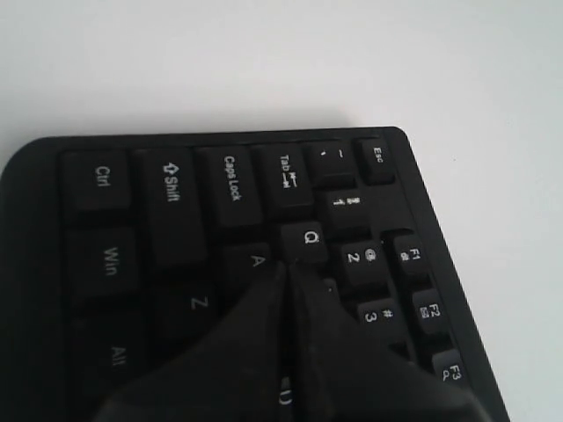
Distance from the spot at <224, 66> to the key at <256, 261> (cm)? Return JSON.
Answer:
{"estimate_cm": 9.0}
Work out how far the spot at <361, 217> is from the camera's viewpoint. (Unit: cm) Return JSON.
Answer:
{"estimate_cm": 14.8}
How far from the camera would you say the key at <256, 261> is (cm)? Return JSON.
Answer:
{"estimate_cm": 12.9}
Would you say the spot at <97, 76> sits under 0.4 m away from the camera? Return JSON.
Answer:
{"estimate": true}
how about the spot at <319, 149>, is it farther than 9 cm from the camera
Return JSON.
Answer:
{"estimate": true}
